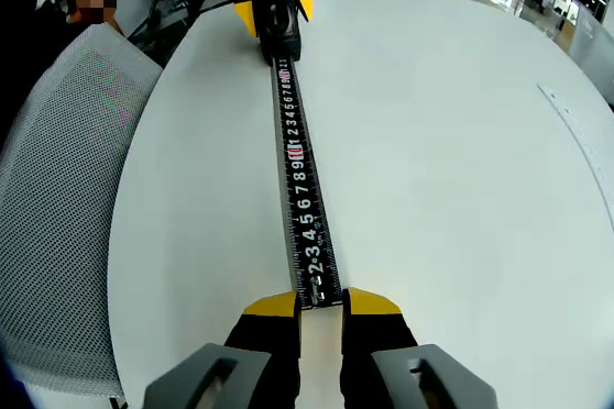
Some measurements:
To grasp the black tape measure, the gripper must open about 0.024m.
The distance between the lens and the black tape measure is 0.114m.
